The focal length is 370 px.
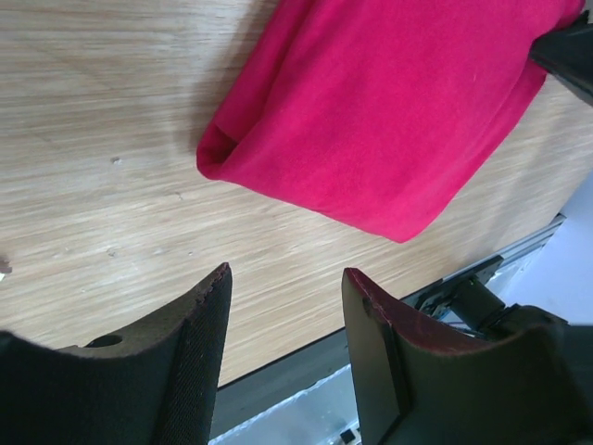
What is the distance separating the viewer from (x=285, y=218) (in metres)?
0.247

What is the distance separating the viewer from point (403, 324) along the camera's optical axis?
0.272 ft

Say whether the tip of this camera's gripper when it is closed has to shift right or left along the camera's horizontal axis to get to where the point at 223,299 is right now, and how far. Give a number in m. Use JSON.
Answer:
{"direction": "left", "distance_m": 0.022}

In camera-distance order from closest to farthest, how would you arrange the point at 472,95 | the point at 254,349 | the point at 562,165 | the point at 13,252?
the point at 13,252 → the point at 472,95 → the point at 254,349 → the point at 562,165

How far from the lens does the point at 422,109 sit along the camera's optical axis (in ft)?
0.679

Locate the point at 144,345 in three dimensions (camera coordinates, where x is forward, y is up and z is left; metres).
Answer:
(0.068, -0.023, 0.029)

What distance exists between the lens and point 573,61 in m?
0.244

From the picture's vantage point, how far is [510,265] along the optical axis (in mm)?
678

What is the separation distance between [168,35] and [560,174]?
1.862ft

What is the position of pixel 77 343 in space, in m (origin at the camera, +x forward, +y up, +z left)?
(0.216, -0.071, 0.132)

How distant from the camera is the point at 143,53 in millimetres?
138

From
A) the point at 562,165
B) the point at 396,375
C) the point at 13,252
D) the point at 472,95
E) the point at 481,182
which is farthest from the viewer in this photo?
the point at 562,165

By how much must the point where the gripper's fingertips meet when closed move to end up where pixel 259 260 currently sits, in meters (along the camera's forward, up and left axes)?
(0.112, -0.007, 0.023)

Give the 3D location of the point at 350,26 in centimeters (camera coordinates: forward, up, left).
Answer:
(15.4, 8.4, -2.3)

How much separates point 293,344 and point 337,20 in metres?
0.317

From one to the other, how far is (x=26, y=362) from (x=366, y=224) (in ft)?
0.759

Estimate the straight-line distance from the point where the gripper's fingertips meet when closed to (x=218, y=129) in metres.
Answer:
0.071

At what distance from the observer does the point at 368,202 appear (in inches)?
9.14

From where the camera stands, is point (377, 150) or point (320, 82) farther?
point (377, 150)

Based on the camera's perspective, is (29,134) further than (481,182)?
No

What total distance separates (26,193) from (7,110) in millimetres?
35

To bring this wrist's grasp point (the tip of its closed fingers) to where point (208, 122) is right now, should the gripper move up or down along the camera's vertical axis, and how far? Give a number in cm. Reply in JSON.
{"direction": "up", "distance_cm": 6.6}

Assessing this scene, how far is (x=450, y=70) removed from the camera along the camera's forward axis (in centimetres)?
20.1

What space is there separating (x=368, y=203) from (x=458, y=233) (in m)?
0.258

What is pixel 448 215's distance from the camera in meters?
0.391

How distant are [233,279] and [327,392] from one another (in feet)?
1.240

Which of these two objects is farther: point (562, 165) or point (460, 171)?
point (562, 165)
